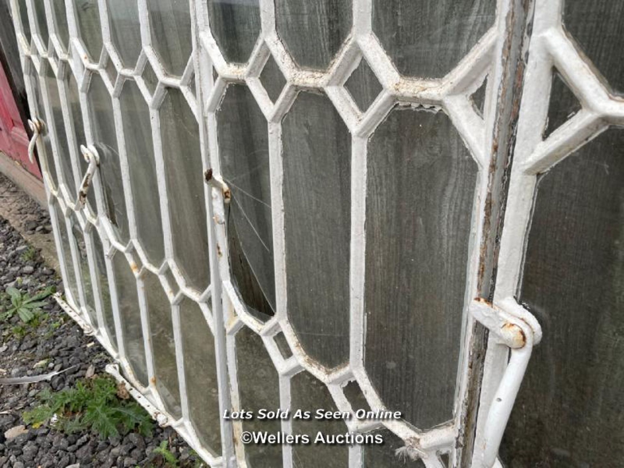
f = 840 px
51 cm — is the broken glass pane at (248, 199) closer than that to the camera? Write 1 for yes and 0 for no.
0

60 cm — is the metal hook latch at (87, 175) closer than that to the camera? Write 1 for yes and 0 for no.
0

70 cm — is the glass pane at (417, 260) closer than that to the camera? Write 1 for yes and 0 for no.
0

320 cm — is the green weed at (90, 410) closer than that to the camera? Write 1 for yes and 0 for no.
1

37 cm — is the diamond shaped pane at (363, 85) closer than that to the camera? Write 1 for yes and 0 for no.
0

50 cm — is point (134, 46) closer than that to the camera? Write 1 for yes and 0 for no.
0

